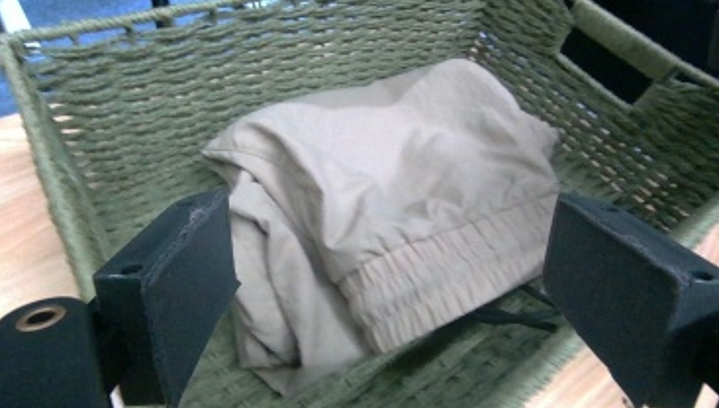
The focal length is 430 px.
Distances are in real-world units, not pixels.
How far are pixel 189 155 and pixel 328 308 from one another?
166 millimetres

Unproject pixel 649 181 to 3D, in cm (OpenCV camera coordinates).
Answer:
(23.3, -1.8, 34.4)

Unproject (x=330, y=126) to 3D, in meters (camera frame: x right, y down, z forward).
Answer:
(-0.023, -0.059, 0.323)

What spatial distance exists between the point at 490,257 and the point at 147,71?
238 mm

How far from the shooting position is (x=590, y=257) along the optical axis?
0.09 meters

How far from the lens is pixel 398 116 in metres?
0.37

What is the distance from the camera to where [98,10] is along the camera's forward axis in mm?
1444

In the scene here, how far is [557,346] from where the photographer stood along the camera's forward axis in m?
0.15

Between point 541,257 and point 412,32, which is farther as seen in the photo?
point 412,32

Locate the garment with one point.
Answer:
(386,204)

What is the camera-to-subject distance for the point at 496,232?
0.920ft

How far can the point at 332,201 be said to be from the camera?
0.812 ft

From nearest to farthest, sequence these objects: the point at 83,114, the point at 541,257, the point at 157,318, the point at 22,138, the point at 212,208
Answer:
the point at 157,318, the point at 212,208, the point at 83,114, the point at 541,257, the point at 22,138

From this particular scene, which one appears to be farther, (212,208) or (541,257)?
(541,257)

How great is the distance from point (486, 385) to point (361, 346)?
0.269 ft

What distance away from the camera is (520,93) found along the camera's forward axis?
41.3 centimetres

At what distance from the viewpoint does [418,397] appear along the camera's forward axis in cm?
24.0

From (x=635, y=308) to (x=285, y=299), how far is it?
170mm
